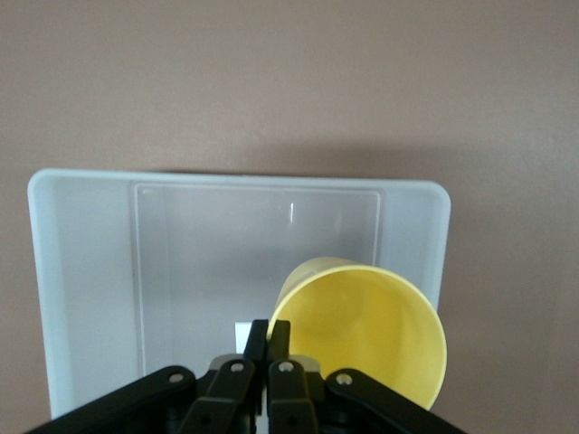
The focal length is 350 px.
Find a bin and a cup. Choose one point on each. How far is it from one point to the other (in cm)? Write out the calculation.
Bin: at (81, 271), depth ≈ 30.8 cm
Cup: at (362, 335), depth ≈ 22.4 cm
Offset across the image ≈ 23.3 cm
Depth offset = 30.8 − 22.4 = 8.4 cm
Distance = √(offset across the image² + depth offset²) = √(23.3² + 8.4²) = 24.8 cm
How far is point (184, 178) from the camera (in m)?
0.291
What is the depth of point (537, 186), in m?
0.296
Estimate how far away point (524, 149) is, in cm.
29.1
